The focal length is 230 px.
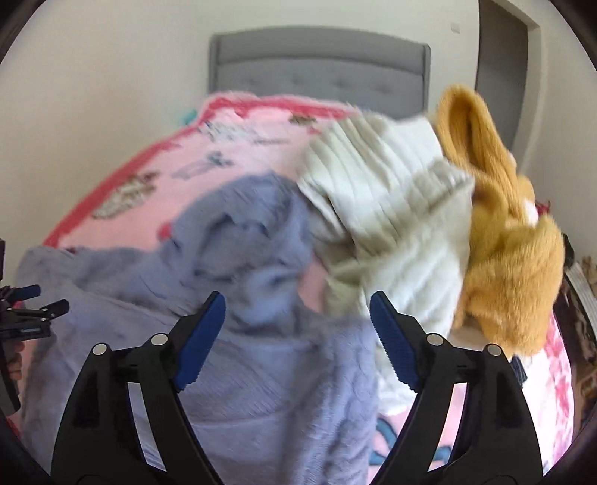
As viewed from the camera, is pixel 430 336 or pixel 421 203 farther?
pixel 421 203

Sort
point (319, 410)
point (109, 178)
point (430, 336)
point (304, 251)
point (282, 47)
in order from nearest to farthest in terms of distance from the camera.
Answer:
point (430, 336) < point (319, 410) < point (304, 251) < point (109, 178) < point (282, 47)

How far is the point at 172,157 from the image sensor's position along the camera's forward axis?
67.8 cm

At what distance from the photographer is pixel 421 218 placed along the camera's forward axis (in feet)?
0.779

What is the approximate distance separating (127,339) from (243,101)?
1282 mm

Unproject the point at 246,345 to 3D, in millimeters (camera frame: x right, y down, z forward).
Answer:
(-54, 120, 224)

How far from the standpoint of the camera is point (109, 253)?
1.015 ft

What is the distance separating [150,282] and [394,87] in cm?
164.6

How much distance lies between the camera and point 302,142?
0.773 metres

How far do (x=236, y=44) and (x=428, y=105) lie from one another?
1.513 m

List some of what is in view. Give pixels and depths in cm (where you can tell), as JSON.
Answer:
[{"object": "mustard fleece garment", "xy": [503, 239]}, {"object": "cream quilted jacket", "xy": [392, 209], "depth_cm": 28.7}, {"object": "grey headboard", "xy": [317, 67], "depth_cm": 121.3}]

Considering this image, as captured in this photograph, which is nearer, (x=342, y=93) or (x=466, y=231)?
(x=466, y=231)

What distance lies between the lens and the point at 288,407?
0.178 metres

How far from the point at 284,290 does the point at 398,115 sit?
150.9 centimetres

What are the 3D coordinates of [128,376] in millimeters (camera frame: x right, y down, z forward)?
(-60, 50, 52)

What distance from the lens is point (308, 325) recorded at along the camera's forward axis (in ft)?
0.736

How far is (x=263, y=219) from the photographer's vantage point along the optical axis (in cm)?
39.9

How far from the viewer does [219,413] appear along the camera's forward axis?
166 mm
